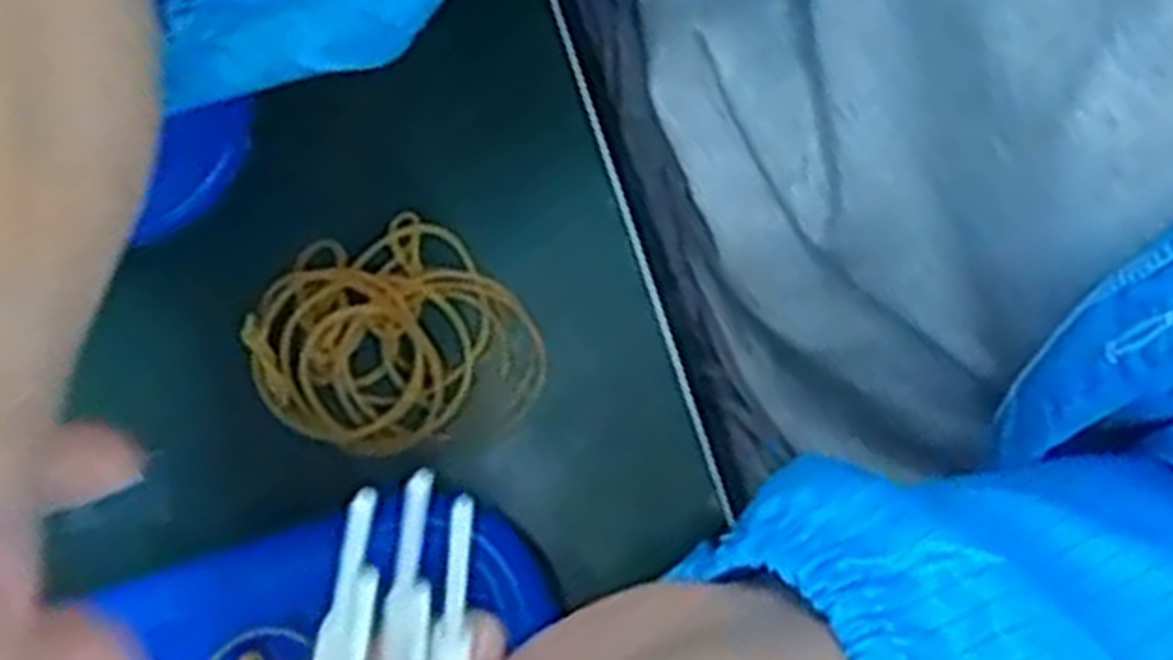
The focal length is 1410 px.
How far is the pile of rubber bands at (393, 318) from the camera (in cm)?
35.6
